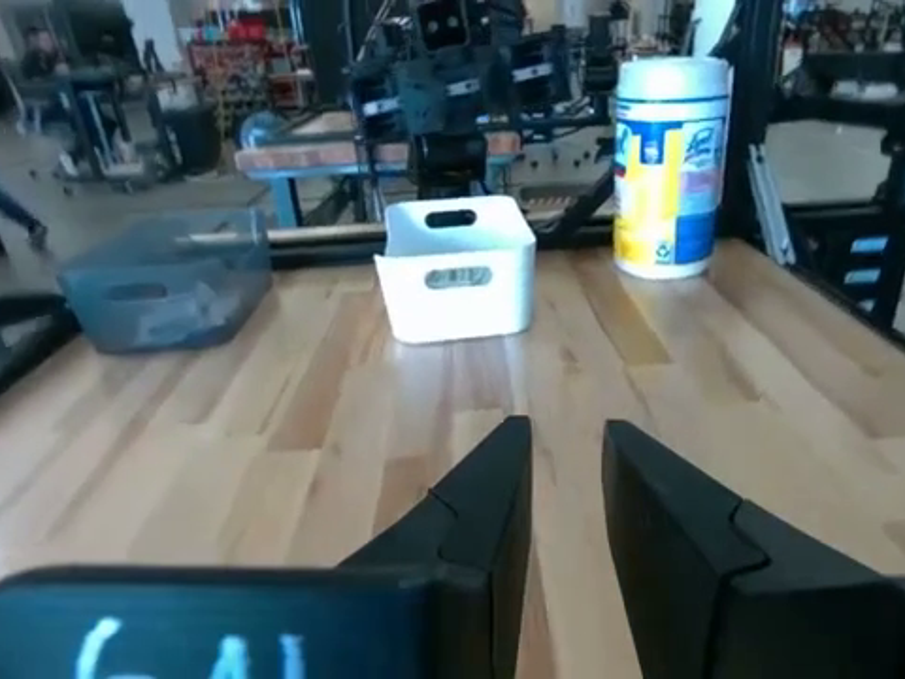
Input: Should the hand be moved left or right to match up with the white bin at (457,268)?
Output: From what I can see, left.
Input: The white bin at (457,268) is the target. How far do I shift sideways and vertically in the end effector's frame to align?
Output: You'd move 6.6 cm to the left and 5.9 cm down.
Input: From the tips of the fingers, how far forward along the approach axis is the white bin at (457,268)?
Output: The white bin at (457,268): 40.4 cm.
